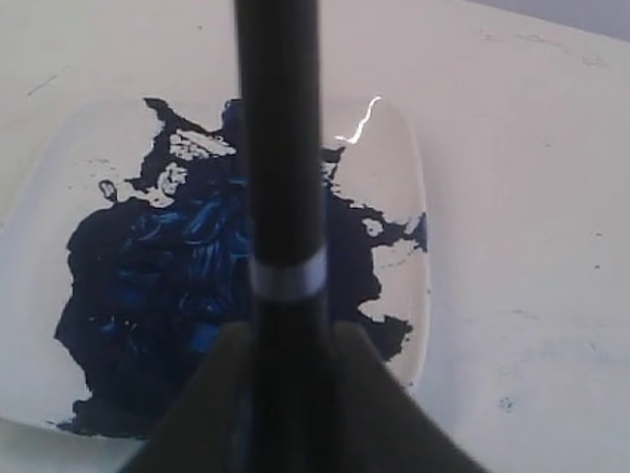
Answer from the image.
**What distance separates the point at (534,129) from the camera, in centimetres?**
47.7

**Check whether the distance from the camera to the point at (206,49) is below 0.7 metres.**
yes

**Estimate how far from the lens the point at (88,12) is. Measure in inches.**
23.9

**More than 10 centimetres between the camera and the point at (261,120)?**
no

